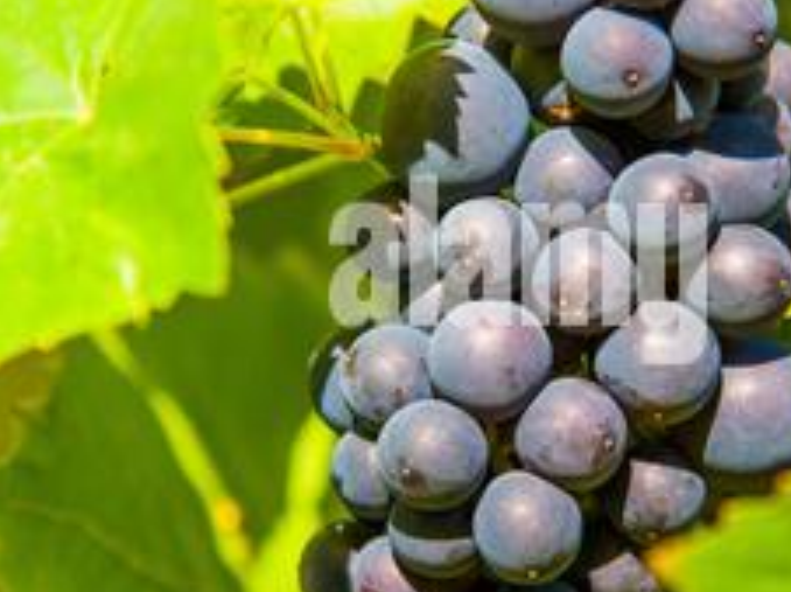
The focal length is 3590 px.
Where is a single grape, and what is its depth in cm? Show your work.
Position in the image: (453, 120)
Endpoints: (421, 50), (488, 190)
Apparent span = √((488 − 421)² + (190 − 50)²) = 155 px
Real span ≈ 1.9 cm
Distance from the camera = focal length × real span / apparent span = 3590 × 1.9 / 155 = 44.0 cm
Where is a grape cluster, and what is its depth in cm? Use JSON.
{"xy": [561, 296], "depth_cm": 43.6}
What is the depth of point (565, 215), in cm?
44.2
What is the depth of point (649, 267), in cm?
43.9
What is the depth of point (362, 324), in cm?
45.6
